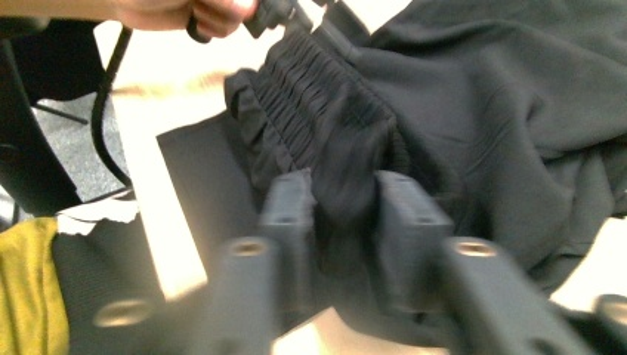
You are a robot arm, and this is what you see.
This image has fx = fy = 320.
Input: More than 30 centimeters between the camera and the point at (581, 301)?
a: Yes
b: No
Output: b
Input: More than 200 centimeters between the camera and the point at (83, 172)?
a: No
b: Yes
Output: a
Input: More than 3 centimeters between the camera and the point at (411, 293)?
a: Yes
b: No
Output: a
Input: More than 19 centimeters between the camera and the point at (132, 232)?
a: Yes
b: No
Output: a
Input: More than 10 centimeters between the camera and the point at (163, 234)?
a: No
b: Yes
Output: b
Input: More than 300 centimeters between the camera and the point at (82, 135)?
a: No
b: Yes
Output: a
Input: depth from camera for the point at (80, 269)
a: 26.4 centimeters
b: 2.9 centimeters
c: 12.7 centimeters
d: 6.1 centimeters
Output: a
